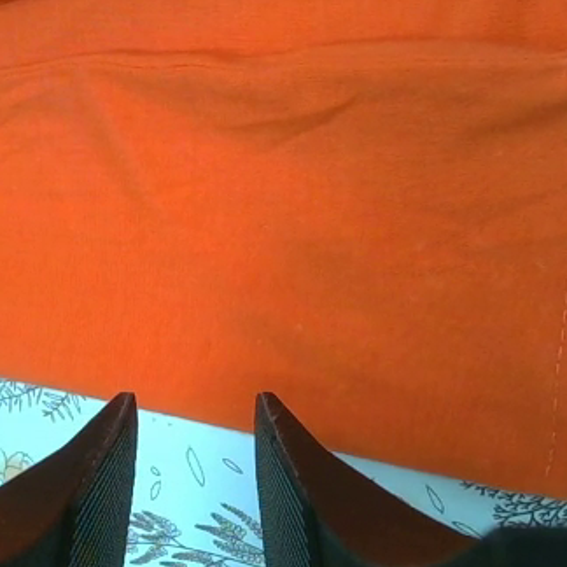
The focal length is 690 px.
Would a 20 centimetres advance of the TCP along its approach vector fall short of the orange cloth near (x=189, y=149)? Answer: no
